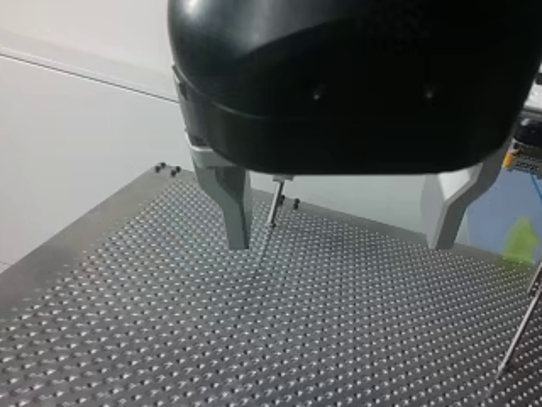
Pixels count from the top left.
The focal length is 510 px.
The spot at pixel (x=481, y=309) and the spot at pixel (x=205, y=206): distance?
(A) 100.2 cm
(B) 213.0 cm
(C) 47.1 cm
C
The spot at pixel (x=424, y=363) and the spot at pixel (x=102, y=328): distance?
(A) 36.0 cm
(B) 14.2 cm
(C) 22.6 cm
(D) 8.9 cm
A
The spot at pixel (x=100, y=190) and the spot at pixel (x=122, y=185): distance?
(A) 3.4 cm
(B) 7.3 cm
B
What's the z-distance of the spot at pixel (x=481, y=309) from the camera?
(A) 128.7 cm
(B) 219.7 cm
(C) 75.3 cm
C
Estimate depth: the spot at pixel (x=102, y=328).
(A) 30.6 cm
(B) 52.7 cm
B
camera to the spot at pixel (x=122, y=185) distance pls
(A) 635.9 cm
(B) 250.3 cm
(C) 157.1 cm
(D) 399.0 cm
C
Checking: how far is the spot at pixel (x=424, y=363) from my camera right now?
(A) 273.9 cm
(B) 127.2 cm
(C) 27.4 cm
(D) 59.0 cm
D
